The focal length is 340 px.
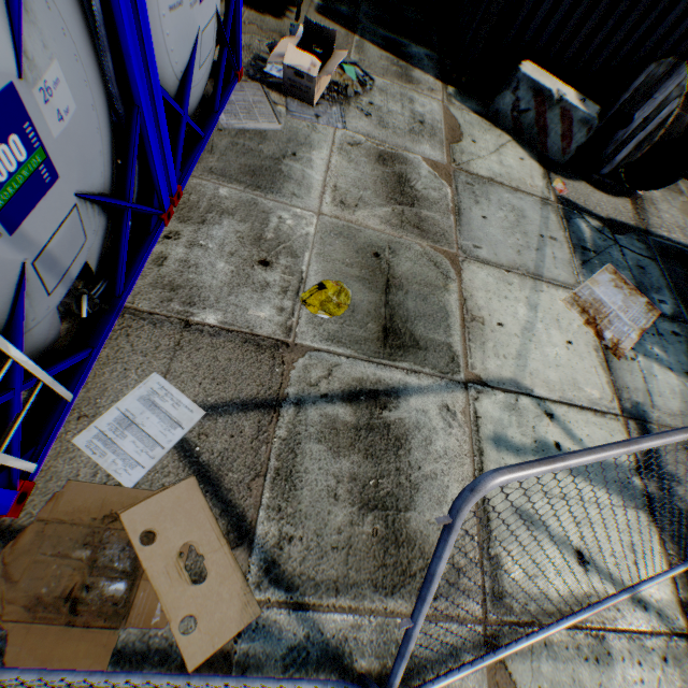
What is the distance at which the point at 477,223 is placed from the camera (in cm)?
514

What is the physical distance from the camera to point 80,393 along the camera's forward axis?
8.80ft

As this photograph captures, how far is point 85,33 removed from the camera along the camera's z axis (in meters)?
2.13

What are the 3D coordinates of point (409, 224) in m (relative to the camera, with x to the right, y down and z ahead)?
(0.89, -1.64, 4.70)

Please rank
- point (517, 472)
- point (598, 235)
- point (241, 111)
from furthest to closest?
point (598, 235) → point (241, 111) → point (517, 472)

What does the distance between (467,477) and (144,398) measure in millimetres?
2930

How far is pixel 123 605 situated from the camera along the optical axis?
7.22ft

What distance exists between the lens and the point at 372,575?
105 inches

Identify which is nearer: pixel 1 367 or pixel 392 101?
pixel 1 367

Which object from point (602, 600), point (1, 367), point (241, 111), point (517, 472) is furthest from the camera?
point (241, 111)

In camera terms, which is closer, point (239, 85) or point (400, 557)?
point (400, 557)

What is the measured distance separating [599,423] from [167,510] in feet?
14.8

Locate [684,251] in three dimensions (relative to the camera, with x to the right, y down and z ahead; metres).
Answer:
(6.45, -1.76, 6.52)

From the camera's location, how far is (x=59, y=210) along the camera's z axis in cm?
201

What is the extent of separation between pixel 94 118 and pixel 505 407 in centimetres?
428

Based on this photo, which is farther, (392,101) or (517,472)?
(392,101)

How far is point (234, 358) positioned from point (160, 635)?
198 cm

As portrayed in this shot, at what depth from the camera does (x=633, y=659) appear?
9.50 feet

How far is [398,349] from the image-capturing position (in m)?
3.69

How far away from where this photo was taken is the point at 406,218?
187 inches

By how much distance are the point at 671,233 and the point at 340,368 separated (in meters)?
7.60

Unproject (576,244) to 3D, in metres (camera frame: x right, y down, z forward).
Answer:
(3.79, -1.62, 5.61)

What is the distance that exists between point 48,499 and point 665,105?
9280mm
